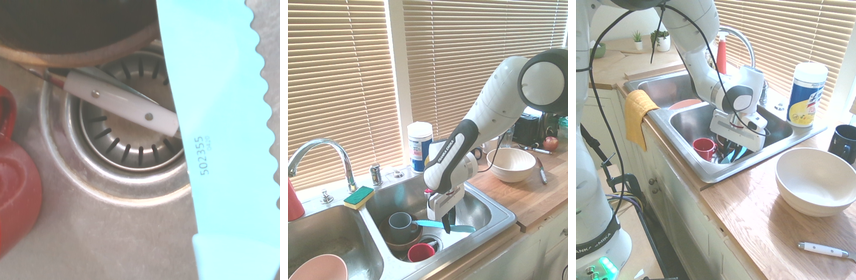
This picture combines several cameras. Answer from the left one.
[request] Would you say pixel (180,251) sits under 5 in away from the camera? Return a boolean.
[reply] False
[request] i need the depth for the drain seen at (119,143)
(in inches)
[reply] ~9.6 in.
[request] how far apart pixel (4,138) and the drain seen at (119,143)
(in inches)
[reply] ~2.9 in.
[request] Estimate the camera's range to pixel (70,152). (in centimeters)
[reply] ~23.3 cm.
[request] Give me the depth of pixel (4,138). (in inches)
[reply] ~8.3 in.
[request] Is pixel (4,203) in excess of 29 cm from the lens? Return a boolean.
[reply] False
